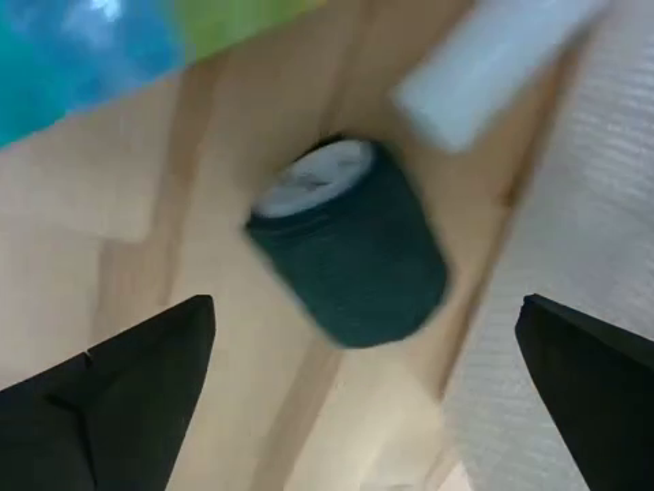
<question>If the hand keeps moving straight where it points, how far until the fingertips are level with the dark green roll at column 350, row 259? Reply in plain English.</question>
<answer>To be level with the dark green roll at column 350, row 259, the gripper must still advance 0.7 in.</answer>
